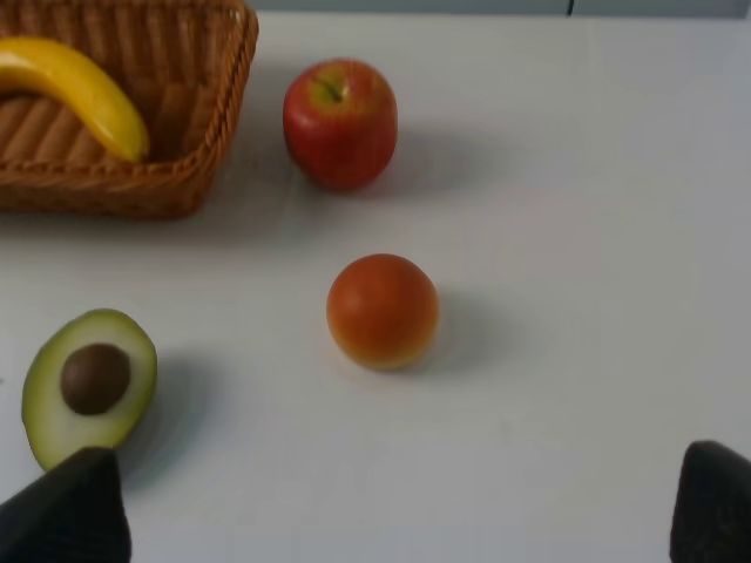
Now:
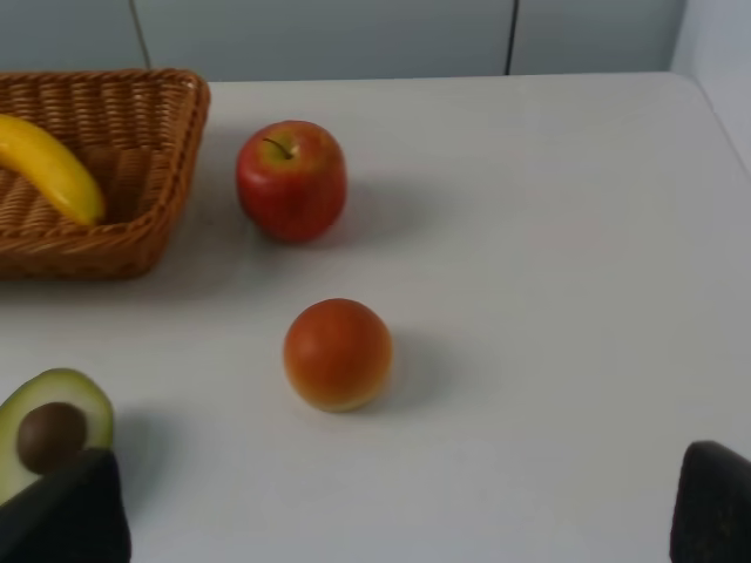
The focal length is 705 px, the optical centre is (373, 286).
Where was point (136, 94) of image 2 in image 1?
[182, 23]
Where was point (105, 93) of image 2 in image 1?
[150, 20]
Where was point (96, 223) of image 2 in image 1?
[141, 160]
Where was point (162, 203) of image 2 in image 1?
[208, 142]
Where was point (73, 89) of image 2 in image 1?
[118, 16]
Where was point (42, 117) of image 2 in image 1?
[87, 45]
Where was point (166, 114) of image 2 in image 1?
[212, 46]
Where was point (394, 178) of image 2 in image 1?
[447, 126]
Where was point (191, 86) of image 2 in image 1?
[239, 16]
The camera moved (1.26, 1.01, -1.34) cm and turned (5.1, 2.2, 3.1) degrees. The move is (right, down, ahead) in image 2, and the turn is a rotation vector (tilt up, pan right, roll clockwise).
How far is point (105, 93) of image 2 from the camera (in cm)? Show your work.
Same point in image 1: (150, 20)
Lens distortion: small
Without the rotation = (150, 20) rotated by (-5.1, -2.2, -3.1) degrees = (114, 99)
Shift in x = 114 − 105 = 9 px, too small to triangulate
Estimated depth ≈ 55.9 cm
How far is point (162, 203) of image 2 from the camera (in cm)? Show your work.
Same point in image 1: (208, 142)
Lens distortion: small
Without the rotation = (208, 142) rotated by (-5.1, -2.2, -3.1) degrees = (176, 215)
Shift in x = 176 − 162 = 14 px
Pixels from centre = 176 − 373 = -197 px
Depth = (focal length × move right − pixels from centre × move ahead) / shift = (705 × 1.26 − (-197) × (-1.34)) / 14 = (888.3 − 263.98) / 14 = 624.32 / 14 = 44.6 cm
